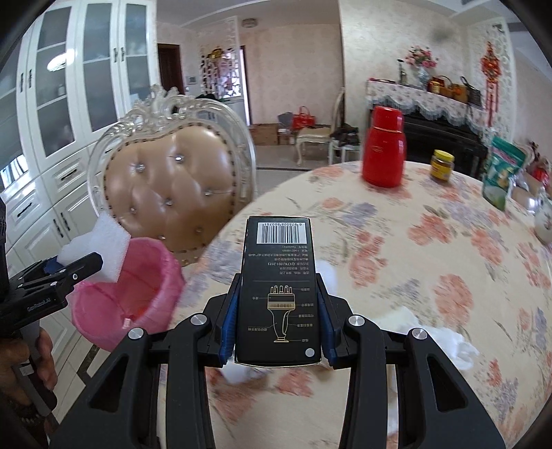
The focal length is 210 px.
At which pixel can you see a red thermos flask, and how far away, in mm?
(383, 147), 516 mm

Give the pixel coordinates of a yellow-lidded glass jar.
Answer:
(442, 165)

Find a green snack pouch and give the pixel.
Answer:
(502, 180)

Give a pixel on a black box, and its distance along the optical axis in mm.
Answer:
[277, 290], 100 mm

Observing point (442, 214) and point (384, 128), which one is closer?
point (442, 214)

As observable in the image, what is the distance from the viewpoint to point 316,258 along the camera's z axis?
14.37 inches

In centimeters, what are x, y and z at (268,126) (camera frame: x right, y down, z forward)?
(-16.0, -191.1, 368.5)

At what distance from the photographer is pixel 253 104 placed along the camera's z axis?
3680 millimetres

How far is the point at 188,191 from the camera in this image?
55.4cm

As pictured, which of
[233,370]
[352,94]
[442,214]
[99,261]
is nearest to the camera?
[99,261]

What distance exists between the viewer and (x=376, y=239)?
393mm

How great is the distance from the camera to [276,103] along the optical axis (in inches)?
140.29

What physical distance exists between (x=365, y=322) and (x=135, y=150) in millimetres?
660

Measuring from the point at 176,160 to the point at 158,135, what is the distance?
0.11 meters

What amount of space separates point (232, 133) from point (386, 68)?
8.076ft

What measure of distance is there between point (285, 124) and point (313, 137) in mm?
1386

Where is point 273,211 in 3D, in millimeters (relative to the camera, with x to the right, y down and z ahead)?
(-9, -40, 495)

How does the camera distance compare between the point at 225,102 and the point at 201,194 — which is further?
the point at 225,102

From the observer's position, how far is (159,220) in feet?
1.85

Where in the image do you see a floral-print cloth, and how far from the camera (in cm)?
(431, 262), 32.5 cm

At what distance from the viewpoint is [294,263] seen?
110 millimetres

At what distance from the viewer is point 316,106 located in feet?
11.16
